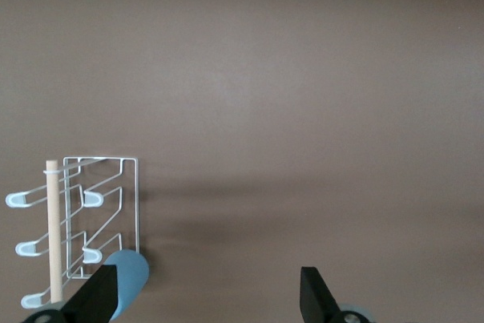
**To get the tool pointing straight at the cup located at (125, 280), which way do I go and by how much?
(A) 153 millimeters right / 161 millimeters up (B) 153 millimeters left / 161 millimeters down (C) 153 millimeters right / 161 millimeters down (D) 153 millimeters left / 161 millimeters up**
B

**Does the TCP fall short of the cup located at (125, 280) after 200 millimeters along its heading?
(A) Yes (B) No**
A

